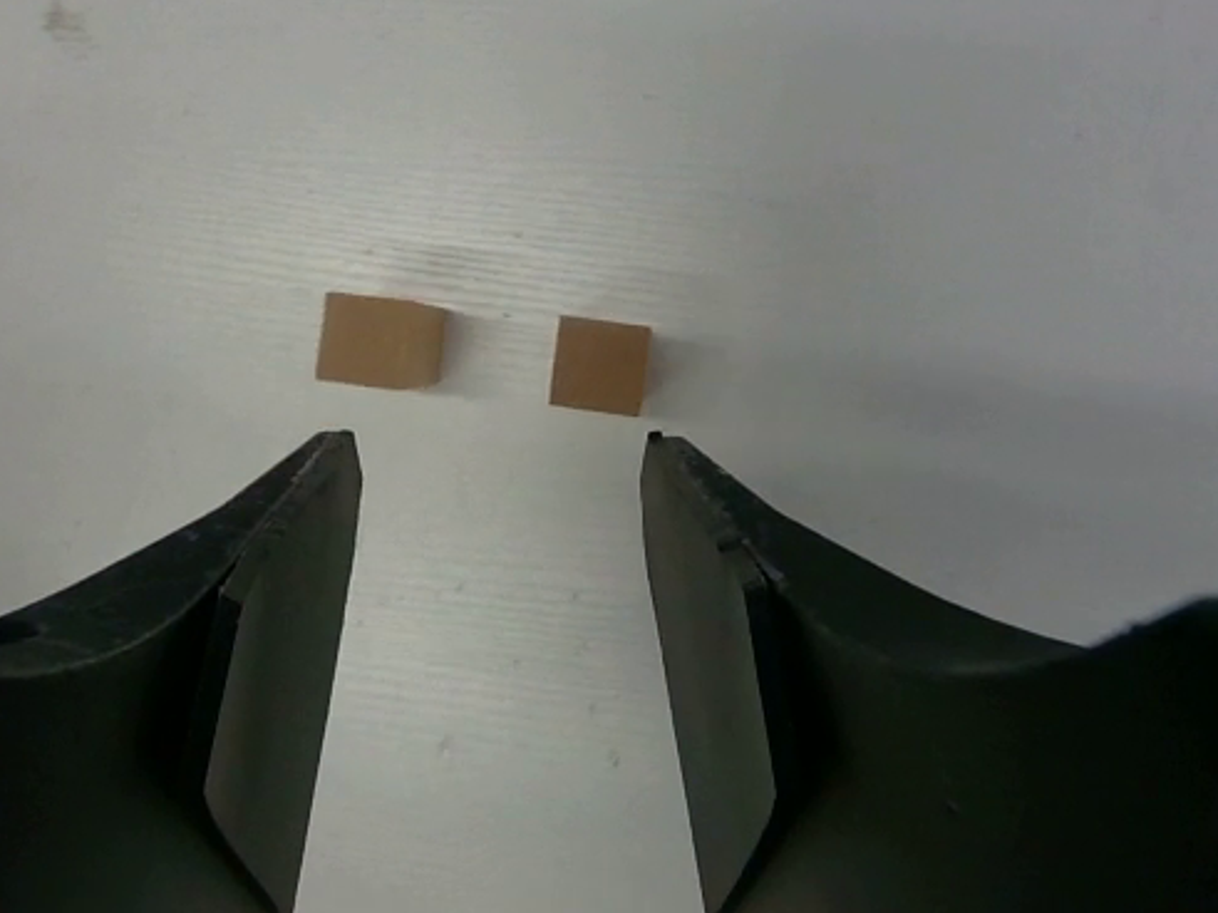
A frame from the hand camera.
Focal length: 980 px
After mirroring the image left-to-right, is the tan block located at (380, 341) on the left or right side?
Right.

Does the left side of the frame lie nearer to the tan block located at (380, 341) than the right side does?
Yes.

